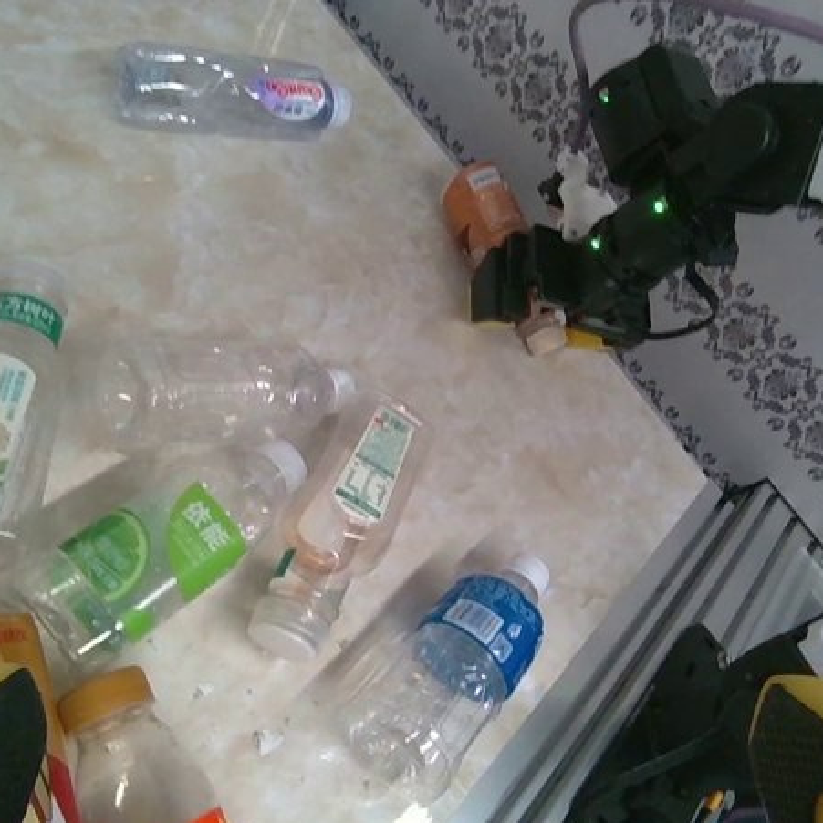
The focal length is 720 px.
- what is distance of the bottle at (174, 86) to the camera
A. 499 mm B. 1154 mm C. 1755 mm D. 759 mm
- A
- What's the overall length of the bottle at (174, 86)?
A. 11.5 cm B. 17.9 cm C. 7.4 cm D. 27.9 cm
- B
